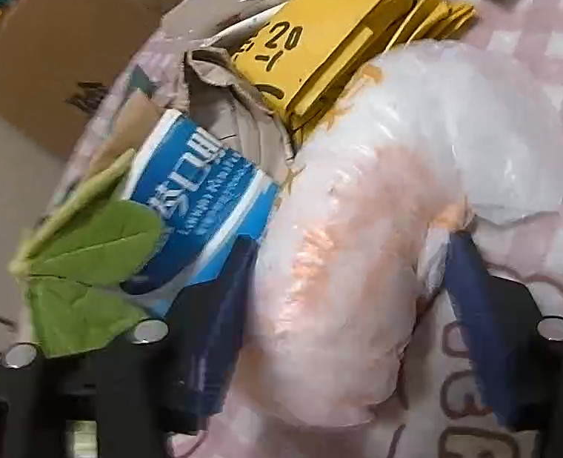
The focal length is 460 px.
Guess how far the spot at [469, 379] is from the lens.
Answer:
11.4cm, roughly.
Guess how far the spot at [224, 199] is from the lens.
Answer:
19.1cm, roughly.
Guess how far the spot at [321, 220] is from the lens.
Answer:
10.7cm, roughly.
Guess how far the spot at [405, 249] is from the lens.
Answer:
11.1cm, roughly.
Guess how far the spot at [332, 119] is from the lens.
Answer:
12.1cm, roughly.
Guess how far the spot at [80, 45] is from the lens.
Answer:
81.8cm, roughly.
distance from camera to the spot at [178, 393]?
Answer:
The spot at [178, 393] sits about 7.6cm away.
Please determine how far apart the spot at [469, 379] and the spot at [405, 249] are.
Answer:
Estimated: 4.3cm.
